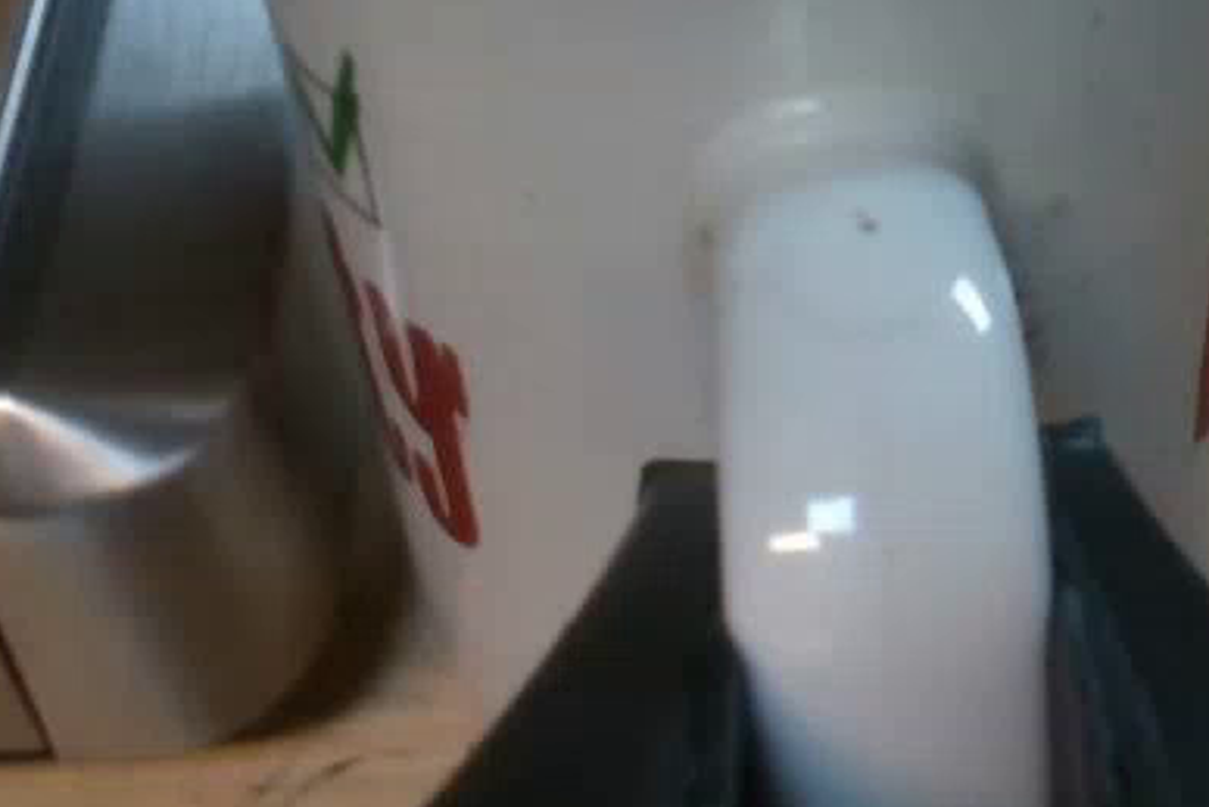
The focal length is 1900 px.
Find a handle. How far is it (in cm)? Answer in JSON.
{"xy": [883, 503], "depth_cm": 9.5}
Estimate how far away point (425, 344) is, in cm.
14.3
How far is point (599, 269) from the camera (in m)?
0.130
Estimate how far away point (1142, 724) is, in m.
0.079
